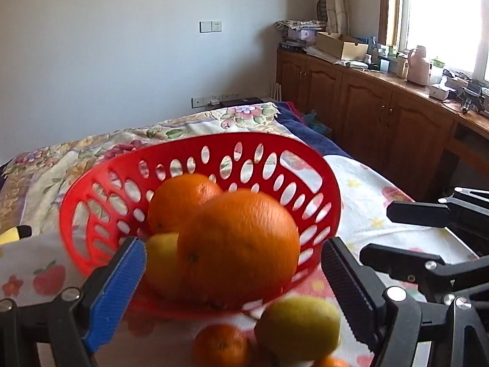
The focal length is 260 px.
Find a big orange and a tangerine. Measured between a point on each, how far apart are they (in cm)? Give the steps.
Big orange: at (238, 246), depth ≈ 14.0 cm
Tangerine: at (221, 345), depth ≈ 15.8 cm
Difference across the image ≈ 8.6 cm
Depth difference = 15.8 - 14.0 = 1.8 cm
Straight-line distance = sqrt(difference across the image^2 + depth difference^2) = sqrt(8.6^2 + 1.8^2) = 8.8 cm
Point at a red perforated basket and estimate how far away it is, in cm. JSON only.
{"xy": [113, 194], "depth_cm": 26.3}
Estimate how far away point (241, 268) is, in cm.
13.8
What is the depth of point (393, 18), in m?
1.36
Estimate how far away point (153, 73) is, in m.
1.77
